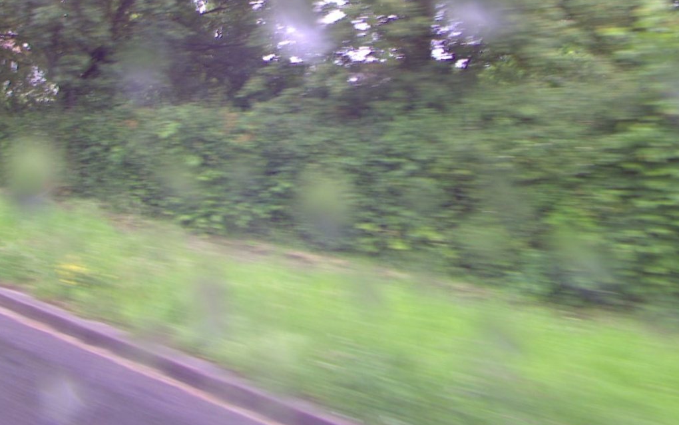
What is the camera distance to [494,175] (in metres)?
9.31

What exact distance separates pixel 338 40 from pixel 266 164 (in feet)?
7.48

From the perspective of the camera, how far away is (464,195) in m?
10.1

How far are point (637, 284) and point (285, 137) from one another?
5.29 m

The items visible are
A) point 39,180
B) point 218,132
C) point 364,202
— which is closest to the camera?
point 364,202

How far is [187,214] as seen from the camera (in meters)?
11.4

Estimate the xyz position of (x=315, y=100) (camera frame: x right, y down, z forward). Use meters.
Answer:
(-0.44, -1.93, 11.68)

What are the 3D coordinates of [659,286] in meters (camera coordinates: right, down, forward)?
(3.69, 0.80, 8.34)

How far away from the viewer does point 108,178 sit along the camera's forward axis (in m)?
12.2

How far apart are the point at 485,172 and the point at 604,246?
167cm

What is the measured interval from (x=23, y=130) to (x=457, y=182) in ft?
30.4

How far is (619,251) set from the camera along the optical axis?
8.50 m

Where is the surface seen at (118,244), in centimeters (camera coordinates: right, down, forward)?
(-259, 37, 746)

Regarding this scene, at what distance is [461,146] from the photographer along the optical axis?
9.29 metres

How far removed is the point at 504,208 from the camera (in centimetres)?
944

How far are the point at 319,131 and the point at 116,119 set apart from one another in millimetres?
4287

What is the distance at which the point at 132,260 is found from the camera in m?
7.42

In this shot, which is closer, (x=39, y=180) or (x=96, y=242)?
(x=96, y=242)

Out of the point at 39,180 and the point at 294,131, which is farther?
the point at 39,180

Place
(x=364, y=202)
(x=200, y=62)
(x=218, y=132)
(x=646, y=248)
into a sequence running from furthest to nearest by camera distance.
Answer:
(x=200, y=62)
(x=218, y=132)
(x=364, y=202)
(x=646, y=248)

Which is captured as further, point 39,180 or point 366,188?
point 39,180

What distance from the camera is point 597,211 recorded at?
28.5ft

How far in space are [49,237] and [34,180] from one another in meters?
7.03
